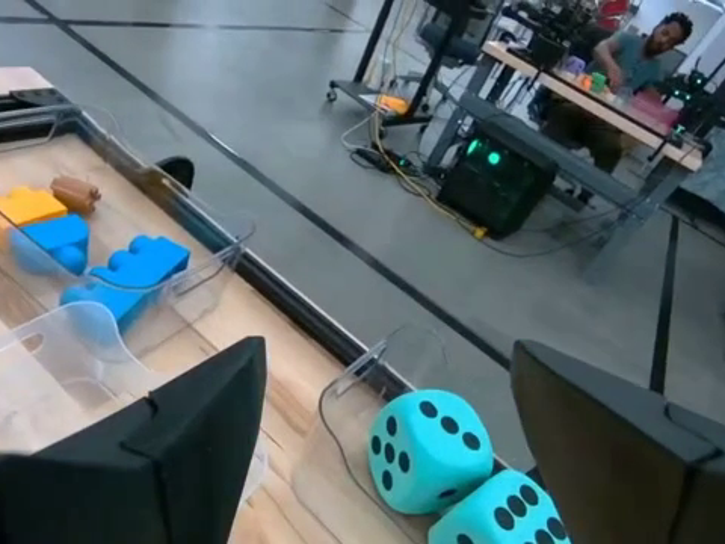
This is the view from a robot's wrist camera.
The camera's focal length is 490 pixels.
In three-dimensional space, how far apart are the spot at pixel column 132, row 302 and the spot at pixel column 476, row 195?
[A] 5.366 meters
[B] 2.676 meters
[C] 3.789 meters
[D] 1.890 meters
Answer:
B
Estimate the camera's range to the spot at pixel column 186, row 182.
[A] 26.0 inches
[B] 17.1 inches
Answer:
A
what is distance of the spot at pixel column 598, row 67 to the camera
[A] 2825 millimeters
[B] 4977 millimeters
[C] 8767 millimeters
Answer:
A
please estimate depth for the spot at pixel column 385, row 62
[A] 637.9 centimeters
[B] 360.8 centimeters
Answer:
B
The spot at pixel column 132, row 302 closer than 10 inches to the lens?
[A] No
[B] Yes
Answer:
A
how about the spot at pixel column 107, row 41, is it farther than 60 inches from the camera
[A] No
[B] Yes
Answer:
B
